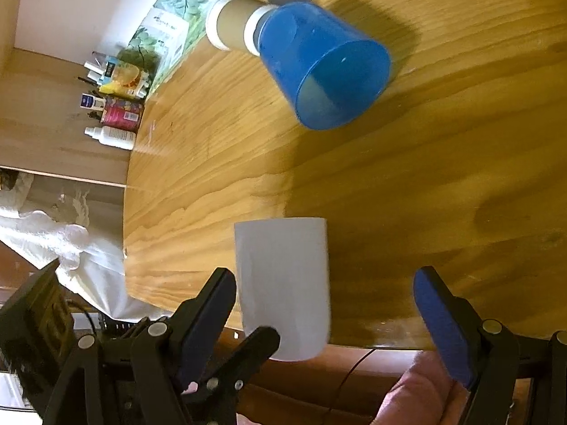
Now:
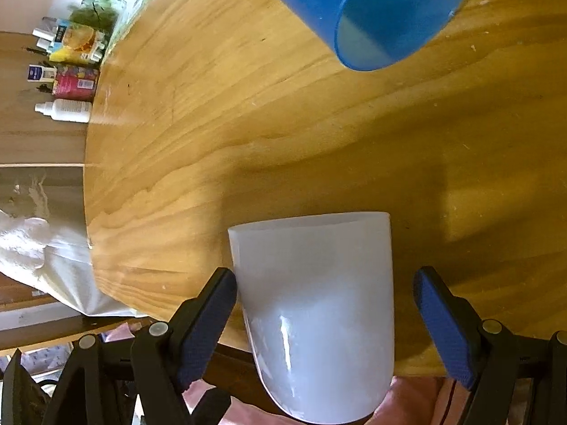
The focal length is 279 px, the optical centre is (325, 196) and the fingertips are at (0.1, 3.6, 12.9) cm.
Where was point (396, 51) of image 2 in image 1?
[351, 112]
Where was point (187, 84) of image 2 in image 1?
[219, 130]
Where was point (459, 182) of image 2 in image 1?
[403, 197]
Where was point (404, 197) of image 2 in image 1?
[360, 211]
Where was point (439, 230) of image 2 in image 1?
[388, 233]
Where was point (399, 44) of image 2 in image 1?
[353, 107]
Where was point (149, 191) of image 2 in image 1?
[185, 210]
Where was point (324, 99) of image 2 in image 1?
[309, 146]
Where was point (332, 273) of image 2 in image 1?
[294, 265]
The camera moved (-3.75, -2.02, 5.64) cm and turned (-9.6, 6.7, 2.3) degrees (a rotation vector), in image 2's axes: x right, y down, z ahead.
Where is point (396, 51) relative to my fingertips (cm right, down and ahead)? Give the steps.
Same point in image 1: (351, 112)
Lens distortion: too large to triangulate
Depth ≈ 11.3 cm
Right of the camera ≈ 3.3 cm
Down from the camera ≈ -6.7 cm
Offset = (right, down, depth) - fingertips = (3.3, -6.7, 11.3) - (0.1, 3.6, 12.9) = (3.2, -10.3, -1.6) cm
Between the fingers? no
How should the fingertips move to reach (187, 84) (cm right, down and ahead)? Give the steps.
Same point in image 1: (219, 130)
Lens distortion: too large to triangulate
Depth ≈ 20.1 cm
Right of the camera ≈ -11.7 cm
Down from the camera ≈ -9.5 cm
Offset = (right, down, depth) - fingertips = (-11.7, -9.5, 20.1) - (0.1, 3.6, 12.9) = (-11.8, -13.1, 7.2) cm
Between the fingers? no
